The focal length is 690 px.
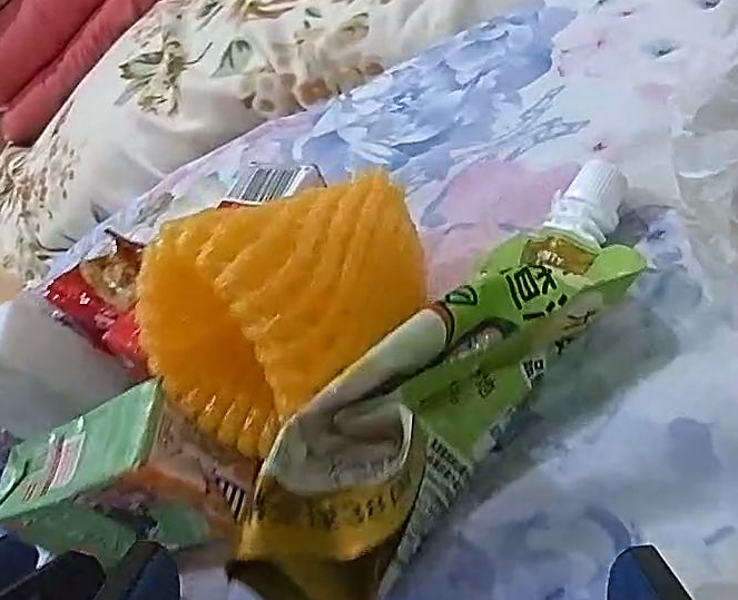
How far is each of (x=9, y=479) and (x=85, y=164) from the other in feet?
1.781

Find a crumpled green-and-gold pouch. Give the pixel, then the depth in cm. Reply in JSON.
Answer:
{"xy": [430, 407], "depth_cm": 14.7}

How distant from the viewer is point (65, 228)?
2.394 ft

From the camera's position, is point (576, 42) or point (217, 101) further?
point (217, 101)

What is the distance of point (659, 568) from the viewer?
3.83 inches

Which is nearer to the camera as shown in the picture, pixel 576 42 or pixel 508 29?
pixel 576 42

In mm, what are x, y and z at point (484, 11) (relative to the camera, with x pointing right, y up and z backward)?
(68, 175, -383)

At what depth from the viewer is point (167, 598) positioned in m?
0.105

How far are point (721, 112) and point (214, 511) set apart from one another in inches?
6.59

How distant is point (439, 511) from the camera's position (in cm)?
15.0

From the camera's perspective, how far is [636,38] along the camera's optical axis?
0.247 m

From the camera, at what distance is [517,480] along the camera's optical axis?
0.147 metres

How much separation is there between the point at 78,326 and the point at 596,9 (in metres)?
0.257

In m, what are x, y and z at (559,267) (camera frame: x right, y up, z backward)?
(0.046, 0.008, -0.163)

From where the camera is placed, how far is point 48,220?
746 millimetres

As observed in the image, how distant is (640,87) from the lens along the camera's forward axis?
0.226 m

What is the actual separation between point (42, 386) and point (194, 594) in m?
0.091

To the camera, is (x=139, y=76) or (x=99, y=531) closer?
(x=99, y=531)
